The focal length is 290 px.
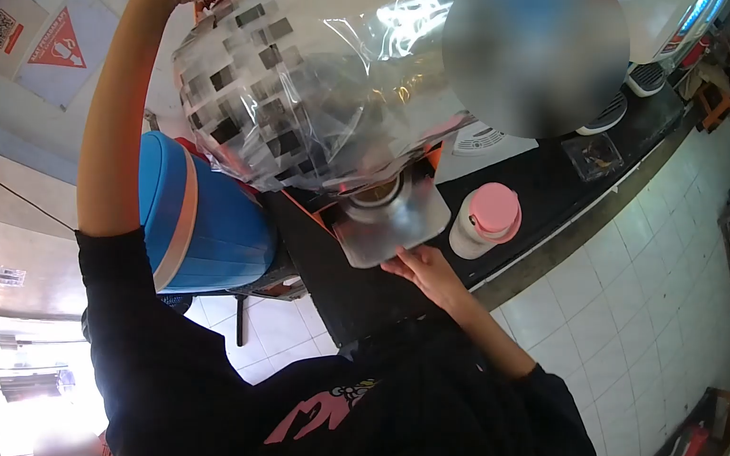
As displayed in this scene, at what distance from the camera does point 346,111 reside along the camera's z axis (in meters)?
0.135

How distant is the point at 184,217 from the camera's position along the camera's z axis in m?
0.442

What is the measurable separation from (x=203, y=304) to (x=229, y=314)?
0.218m

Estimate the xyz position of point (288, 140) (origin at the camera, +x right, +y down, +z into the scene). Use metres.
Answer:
(-0.038, -0.044, 0.137)

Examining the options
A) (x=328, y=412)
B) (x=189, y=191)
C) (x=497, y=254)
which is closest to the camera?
(x=328, y=412)

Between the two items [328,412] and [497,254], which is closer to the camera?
[328,412]

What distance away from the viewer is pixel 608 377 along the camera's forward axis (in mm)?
1087

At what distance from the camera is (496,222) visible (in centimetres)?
38.1

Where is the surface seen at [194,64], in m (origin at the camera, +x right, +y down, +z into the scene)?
(-0.091, -0.087, 0.116)

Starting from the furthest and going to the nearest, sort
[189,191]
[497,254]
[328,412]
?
1. [497,254]
2. [189,191]
3. [328,412]

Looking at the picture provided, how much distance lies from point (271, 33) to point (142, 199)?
425mm

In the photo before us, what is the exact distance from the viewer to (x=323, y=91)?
125mm

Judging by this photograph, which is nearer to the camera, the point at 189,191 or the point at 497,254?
the point at 189,191

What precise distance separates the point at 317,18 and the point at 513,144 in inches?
25.99

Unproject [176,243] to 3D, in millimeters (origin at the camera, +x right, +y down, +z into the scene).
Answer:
(-331, 27, 434)

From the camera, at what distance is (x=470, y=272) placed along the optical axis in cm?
58.8

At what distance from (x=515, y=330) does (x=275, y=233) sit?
1.224 metres

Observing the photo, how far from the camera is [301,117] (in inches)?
5.15

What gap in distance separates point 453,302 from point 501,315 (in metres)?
1.125

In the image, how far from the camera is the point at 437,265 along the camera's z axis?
406 millimetres

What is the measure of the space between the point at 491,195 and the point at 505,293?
3.697 feet

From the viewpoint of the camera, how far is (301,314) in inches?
58.28
